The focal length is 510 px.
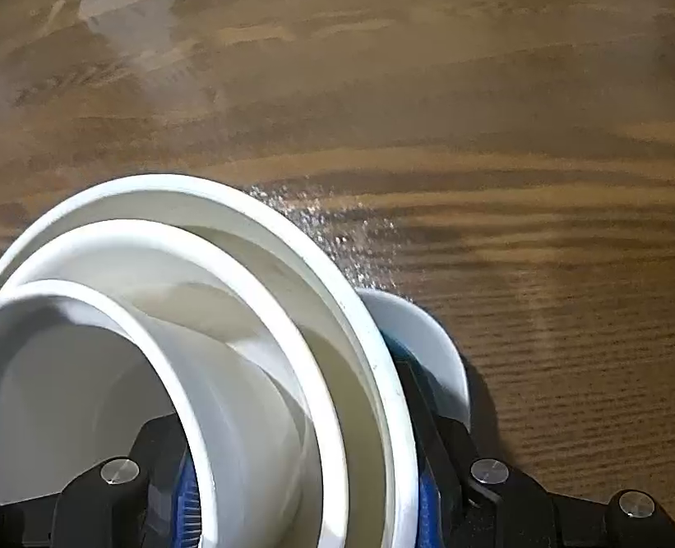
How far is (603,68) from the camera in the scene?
0.721 ft

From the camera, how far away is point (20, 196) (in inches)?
10.76

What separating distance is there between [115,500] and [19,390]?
0.06 metres

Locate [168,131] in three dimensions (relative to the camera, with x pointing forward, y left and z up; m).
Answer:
(0.264, 0.094, 0.080)

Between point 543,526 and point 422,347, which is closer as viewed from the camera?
point 543,526

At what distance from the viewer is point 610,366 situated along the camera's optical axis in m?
0.16

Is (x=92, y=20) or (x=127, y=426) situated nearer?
(x=127, y=426)

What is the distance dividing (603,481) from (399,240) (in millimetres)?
123

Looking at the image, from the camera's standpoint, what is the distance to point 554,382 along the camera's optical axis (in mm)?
167

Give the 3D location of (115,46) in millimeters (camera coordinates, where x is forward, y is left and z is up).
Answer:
(321, 162, 167)

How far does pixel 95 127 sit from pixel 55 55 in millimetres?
134

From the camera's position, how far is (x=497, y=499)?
0.07 m

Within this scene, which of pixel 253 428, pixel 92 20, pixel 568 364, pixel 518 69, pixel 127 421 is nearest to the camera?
pixel 253 428

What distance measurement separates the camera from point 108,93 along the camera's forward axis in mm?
297

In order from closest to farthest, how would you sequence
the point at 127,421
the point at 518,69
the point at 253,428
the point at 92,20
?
the point at 253,428 < the point at 127,421 < the point at 518,69 < the point at 92,20

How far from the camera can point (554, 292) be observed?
0.595 feet

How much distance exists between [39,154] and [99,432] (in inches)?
9.29

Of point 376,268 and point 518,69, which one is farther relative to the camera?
point 518,69

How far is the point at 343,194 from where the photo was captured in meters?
0.22

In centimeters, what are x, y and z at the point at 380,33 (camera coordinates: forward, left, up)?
(26.1, -2.6, 13.4)

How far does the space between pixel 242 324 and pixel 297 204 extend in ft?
0.41

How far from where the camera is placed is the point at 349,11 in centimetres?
27.7

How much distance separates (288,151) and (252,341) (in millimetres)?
150
